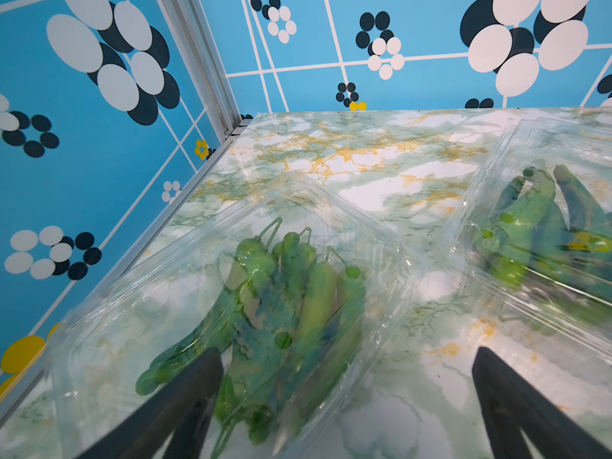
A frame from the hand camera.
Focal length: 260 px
- In the photo, does the container at x=147, y=311 appear to the left of the hand? Yes or no?
- yes
- Estimate the camera's range to the container at x=147, y=311. Measure in centimeters.
- 21.0 centimetres
